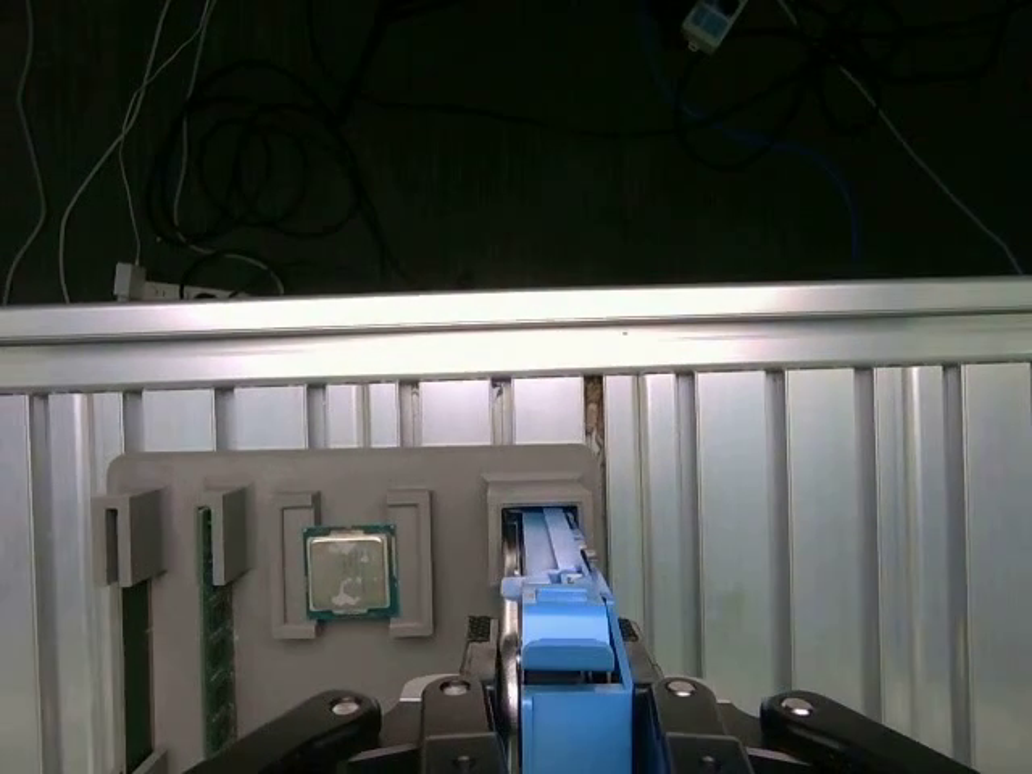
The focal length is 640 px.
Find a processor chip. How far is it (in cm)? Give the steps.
Location: (349, 560)
Edge pixels: (348, 526), (353, 617)
Size in the image = sqrt((353 - 348)^2 + (617 - 526)^2) = 91 px
Actual size: about 3.7 cm
Depth = focal length * actual size / size in the image = 640 * 3.7 / 91 = 26.0 cm
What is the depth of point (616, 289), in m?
0.277
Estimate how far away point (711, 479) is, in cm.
27.9
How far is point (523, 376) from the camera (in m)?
0.277
